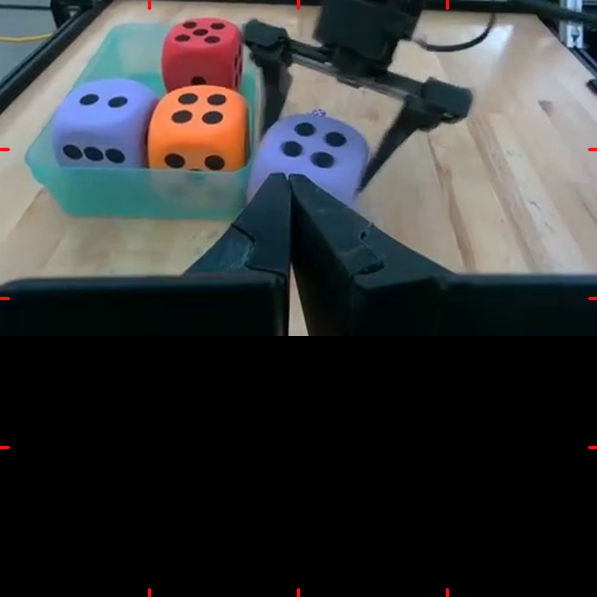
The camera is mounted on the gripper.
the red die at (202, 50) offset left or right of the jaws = 0.06 meters to the left
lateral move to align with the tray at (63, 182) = 0.16 meters to the left
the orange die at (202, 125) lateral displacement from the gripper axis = 0.05 meters to the left
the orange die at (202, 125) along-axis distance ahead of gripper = 0.20 meters
